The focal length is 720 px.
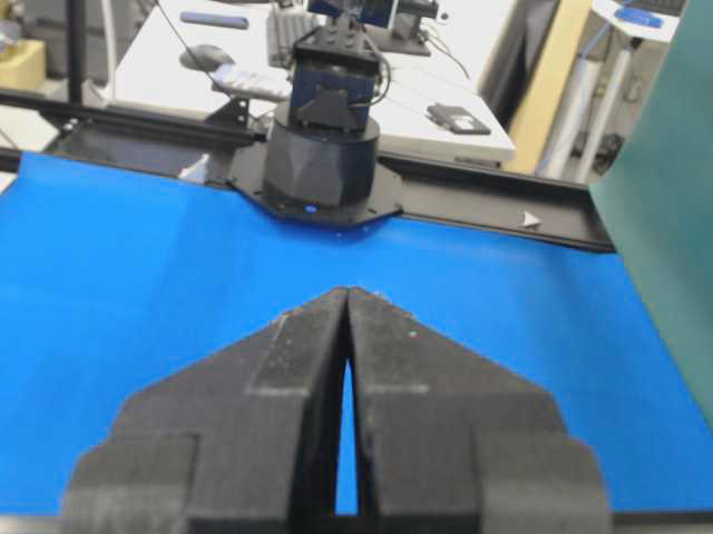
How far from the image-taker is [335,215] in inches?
30.37

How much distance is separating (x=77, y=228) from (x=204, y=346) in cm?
19.3

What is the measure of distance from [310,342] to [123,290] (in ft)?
1.772

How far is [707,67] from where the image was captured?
75.0cm

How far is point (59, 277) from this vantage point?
0.614 metres

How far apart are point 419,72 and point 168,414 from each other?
1.412m

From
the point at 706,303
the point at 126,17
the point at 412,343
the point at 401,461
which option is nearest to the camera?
the point at 401,461

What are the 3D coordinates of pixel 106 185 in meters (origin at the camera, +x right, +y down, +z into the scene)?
(-0.255, -0.095, 0.751)

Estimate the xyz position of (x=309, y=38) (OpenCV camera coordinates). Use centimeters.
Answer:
(-4.5, -25.0, 75.8)

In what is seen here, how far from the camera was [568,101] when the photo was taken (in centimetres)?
241.5

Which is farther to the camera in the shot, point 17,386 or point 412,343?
point 17,386

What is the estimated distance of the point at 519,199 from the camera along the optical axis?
36.30 inches

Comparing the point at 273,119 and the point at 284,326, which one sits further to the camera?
the point at 273,119

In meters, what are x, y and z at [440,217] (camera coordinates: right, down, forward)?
(0.101, -0.067, 0.828)

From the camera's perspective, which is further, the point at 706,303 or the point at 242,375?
the point at 706,303

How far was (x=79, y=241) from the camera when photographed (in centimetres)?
66.1

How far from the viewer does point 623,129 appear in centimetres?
268.3

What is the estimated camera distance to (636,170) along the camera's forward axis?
0.871 m

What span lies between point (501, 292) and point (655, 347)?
0.522ft

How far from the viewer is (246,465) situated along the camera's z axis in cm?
7.8

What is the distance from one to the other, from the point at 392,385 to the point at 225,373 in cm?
2.3

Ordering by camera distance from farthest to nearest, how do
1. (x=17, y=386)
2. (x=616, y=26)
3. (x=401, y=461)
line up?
(x=616, y=26), (x=17, y=386), (x=401, y=461)

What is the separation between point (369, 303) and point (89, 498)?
7.2 centimetres
